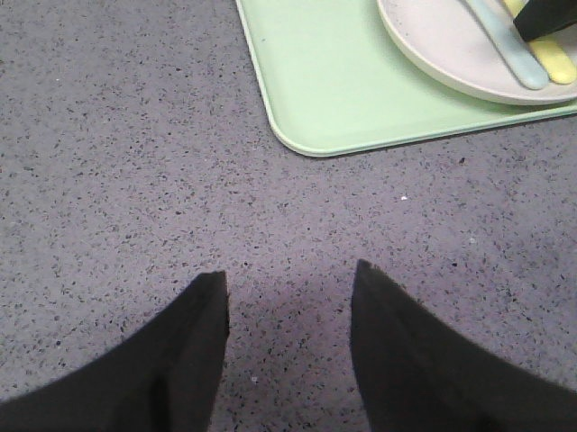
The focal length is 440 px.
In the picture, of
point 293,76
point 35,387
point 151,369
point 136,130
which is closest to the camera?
point 151,369

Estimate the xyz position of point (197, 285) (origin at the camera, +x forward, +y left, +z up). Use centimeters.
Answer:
(10.6, 2.2, -2.1)

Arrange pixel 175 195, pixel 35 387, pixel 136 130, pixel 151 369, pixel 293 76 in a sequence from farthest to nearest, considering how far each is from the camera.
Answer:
pixel 293 76
pixel 136 130
pixel 175 195
pixel 35 387
pixel 151 369

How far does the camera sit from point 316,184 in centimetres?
29.0

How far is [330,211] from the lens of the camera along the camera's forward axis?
28.1 centimetres

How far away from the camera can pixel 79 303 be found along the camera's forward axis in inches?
9.59

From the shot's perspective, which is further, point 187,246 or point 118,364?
point 187,246

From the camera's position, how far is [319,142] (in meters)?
0.304

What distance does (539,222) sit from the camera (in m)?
0.287

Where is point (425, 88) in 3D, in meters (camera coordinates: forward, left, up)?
(0.333, -0.103, 0.081)

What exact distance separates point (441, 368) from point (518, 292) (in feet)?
0.741

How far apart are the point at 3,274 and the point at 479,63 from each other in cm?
35.2

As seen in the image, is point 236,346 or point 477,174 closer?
point 236,346

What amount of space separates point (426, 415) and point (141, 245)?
0.720 feet

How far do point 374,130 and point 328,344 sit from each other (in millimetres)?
150

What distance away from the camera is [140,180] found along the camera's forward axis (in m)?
0.282

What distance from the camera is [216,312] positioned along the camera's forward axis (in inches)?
4.14

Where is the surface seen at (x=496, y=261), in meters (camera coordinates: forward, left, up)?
(0.272, -0.127, -0.040)

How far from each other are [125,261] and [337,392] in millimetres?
138

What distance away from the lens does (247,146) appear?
0.985 ft

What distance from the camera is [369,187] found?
291 millimetres

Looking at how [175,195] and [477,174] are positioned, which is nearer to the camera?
[175,195]

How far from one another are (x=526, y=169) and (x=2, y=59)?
0.380 m
